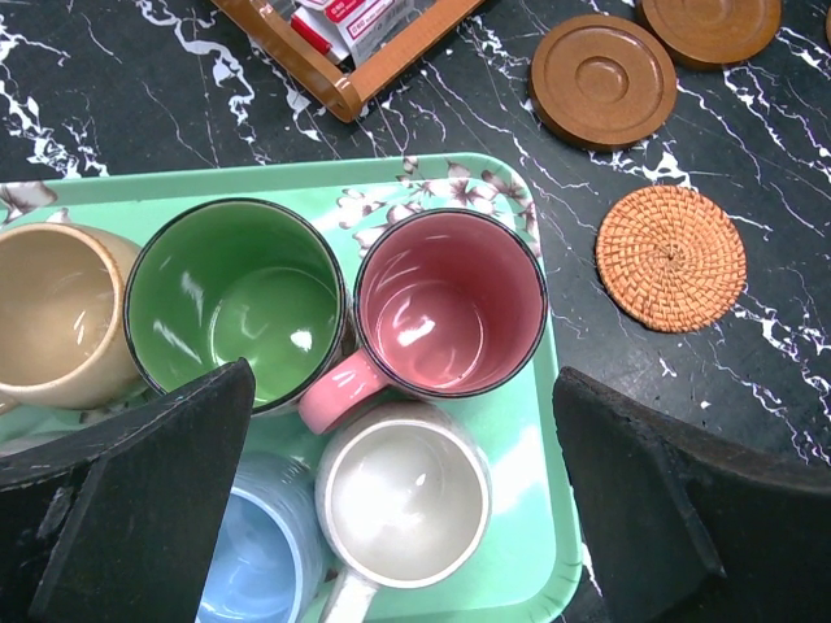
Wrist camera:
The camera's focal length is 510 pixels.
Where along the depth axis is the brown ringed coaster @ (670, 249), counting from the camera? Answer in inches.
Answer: 14.1 in
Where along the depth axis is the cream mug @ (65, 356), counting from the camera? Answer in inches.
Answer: 12.3 in
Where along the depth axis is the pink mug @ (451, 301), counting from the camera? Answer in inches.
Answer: 13.1 in
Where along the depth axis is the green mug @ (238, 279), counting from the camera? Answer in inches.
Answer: 12.8 in
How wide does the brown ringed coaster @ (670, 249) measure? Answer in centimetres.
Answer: 10.6 cm
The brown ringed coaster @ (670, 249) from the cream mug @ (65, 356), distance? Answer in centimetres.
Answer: 40.7 cm
